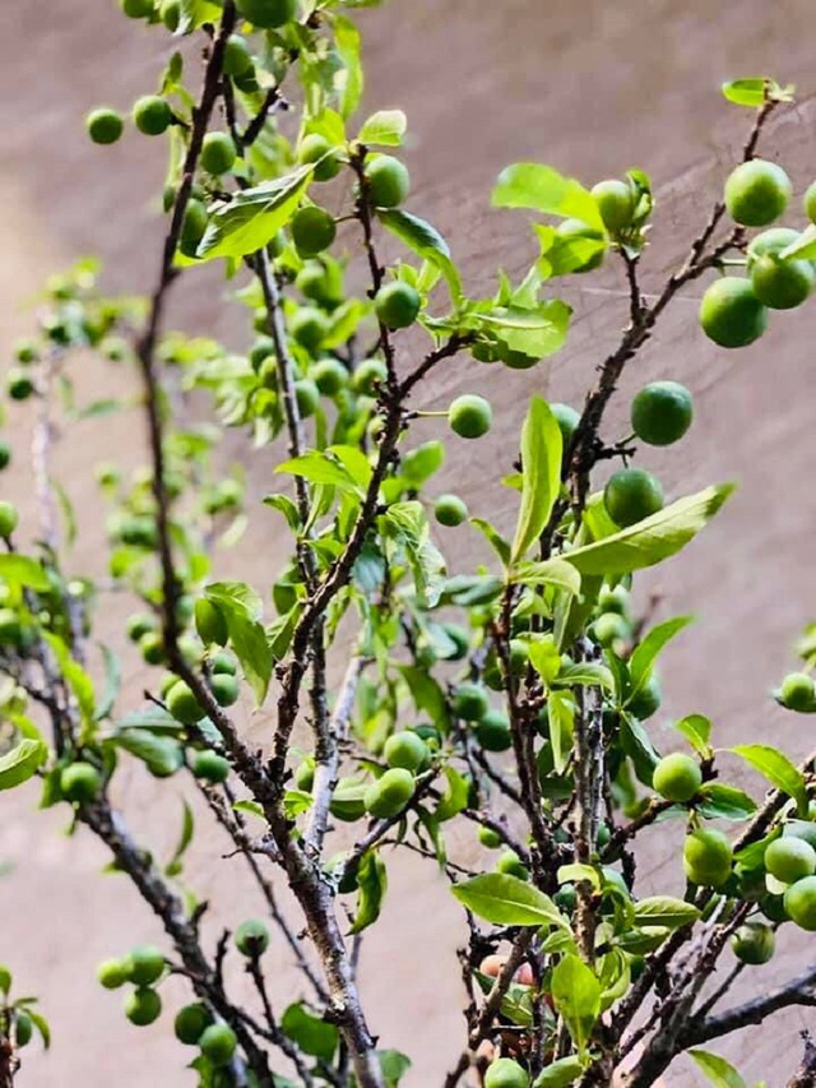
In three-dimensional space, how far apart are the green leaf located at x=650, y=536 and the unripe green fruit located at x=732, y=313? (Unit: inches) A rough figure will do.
Straight line: 2 in.

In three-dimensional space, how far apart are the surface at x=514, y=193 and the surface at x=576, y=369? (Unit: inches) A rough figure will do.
Straight line: 5 in.

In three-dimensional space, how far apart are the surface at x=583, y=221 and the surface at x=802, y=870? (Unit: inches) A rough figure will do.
Straight line: 5 in.

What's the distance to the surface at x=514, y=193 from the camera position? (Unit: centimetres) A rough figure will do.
Depth: 39 cm.

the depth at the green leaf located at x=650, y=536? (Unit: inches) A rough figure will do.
14 in or so.

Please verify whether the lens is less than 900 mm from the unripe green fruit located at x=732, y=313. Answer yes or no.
Yes.

